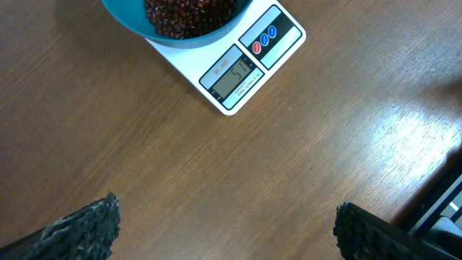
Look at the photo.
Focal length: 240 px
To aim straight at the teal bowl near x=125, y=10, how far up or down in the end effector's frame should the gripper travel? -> Up 7.8cm.
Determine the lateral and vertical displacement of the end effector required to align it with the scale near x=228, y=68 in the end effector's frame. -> Left 0.4cm, up 1.2cm.
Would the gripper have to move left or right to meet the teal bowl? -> Left.
